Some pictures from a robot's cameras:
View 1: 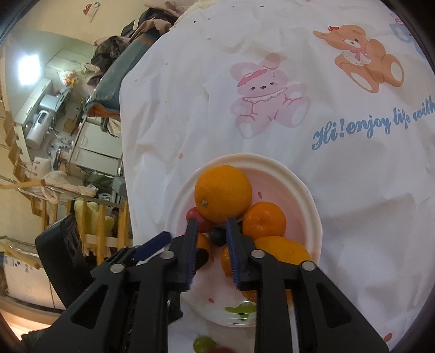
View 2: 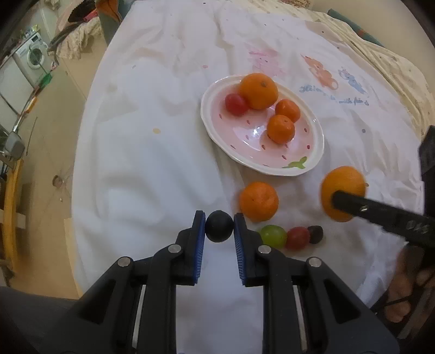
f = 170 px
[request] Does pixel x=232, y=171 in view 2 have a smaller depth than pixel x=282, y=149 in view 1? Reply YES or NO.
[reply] NO
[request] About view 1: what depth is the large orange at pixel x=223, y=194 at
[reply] 0.157 metres
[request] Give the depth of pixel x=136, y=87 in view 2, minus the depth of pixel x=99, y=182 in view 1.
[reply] -1.668 metres
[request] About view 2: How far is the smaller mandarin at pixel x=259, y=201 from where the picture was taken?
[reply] 0.168 metres
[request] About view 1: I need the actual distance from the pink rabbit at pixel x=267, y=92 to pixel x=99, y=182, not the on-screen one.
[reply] 2.309 metres
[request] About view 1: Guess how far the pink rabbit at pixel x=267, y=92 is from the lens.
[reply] 0.191 metres
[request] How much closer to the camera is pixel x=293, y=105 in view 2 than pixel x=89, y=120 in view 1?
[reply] 1.709 metres
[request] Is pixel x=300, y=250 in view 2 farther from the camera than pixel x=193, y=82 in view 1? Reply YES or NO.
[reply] NO
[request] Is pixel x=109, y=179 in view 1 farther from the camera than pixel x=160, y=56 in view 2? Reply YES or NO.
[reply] YES
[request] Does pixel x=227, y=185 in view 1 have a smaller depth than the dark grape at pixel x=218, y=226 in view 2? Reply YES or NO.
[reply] NO
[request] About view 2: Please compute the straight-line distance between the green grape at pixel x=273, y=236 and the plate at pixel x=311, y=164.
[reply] 0.112 metres
